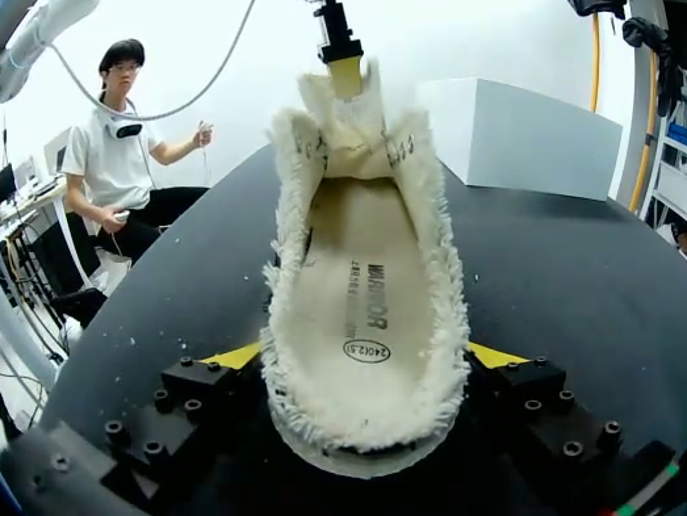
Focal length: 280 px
Let me check the distance from the spot at pixel 406,53 to the spot at pixel 597,282. Measure in cm. Just the number.

144.5

I'd like the distance from the camera to the spot at pixel 597,282. Measure in cm. Just the number.

15.0

What's the distance to the spot at pixel 399,57 from the camera position? Measure in cm. Just the number.

112.5

What is the depth value of the spot at pixel 142,210? Measure in cm. Just the number.

103.2

